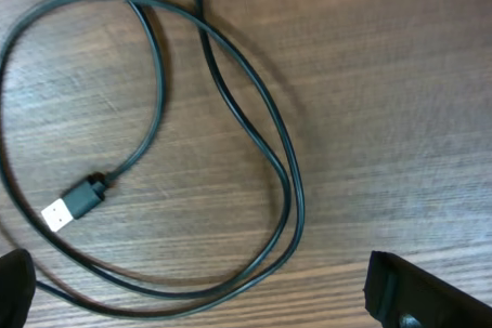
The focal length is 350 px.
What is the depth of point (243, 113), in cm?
15.5
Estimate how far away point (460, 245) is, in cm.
16.2
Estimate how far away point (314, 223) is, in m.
0.167
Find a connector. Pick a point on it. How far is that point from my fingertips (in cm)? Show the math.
Where the fingertips would meet: pixel (204, 268), depth: about 9.5 cm
Connector: pixel (85, 196), depth: about 16.6 cm
Ahead = object depth - fingertip depth = 16.6 - 9.5 = 7.1 cm
Right of the fingertips: about -5.7 cm
Down from the fingertips: about -0.8 cm
Total distance = sqrt(ahead^2 + right^2 + down^2) = sqrt(7.1^2 + (-5.7)^2 + (-0.8)^2) = 9.1 cm
